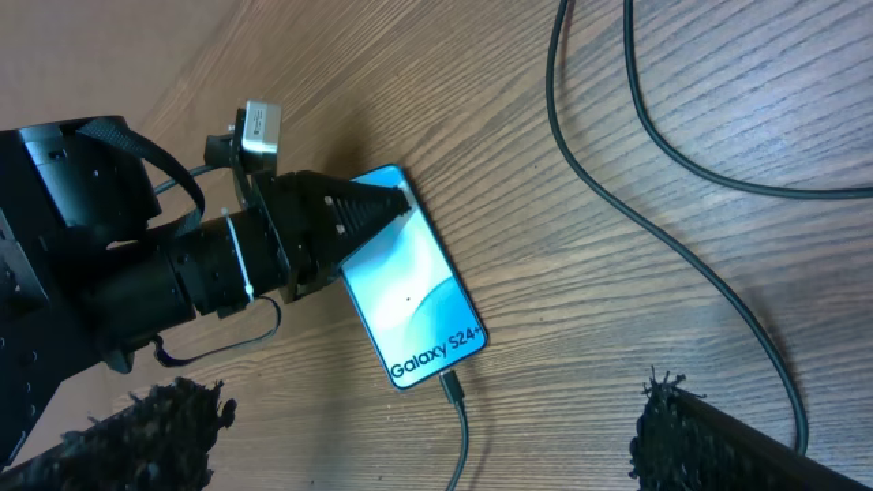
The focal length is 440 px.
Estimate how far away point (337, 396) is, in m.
0.43
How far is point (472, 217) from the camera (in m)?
0.33
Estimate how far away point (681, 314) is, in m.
0.25
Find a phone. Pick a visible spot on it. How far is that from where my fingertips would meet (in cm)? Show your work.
Where the fingertips would meet: at (431, 406), depth ≈ 9.5 cm
Phone: at (423, 325), depth ≈ 33.4 cm
Forward = object depth - fingertip depth = 33.4 - 9.5 = 23.9 cm
Right of the fingertips ≈ -0.6 cm
Down from the fingertips ≈ 2.7 cm
Total distance = √(forward² + right² + down²) = √(23.9² + (-0.6)² + 2.7²) = 24.1 cm
